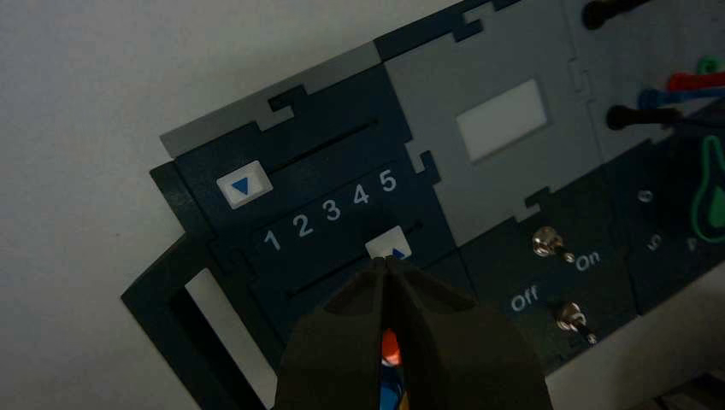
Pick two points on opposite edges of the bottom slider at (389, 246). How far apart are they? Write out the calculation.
Physical span ≈ 1.8 cm
Opposite edges: (371, 256), (406, 239)
Span in the image = sqrt((406 - 371)^2 + (256 - 239)^2) = 39 px
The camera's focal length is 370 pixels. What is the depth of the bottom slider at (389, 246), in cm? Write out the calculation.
Distance = focal length * physical span / span in the image = 370 * 1.8 / 39 = 17.1 cm
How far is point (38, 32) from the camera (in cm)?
14.1
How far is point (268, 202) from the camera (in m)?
0.163
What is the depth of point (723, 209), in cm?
21.0
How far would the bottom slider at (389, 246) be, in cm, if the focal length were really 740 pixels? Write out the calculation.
Distance = focal length * physical span / span in the image = 740 * 1.8 / 39 = 34.2 cm
